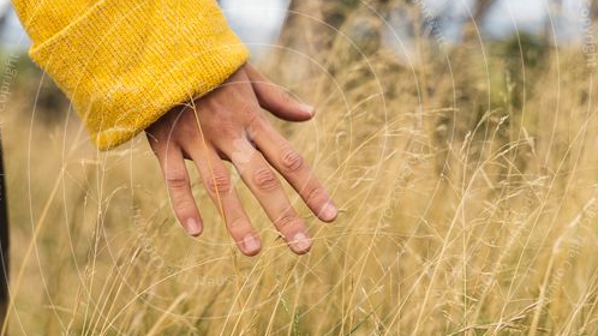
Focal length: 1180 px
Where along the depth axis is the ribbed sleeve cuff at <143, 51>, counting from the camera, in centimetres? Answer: 95.8
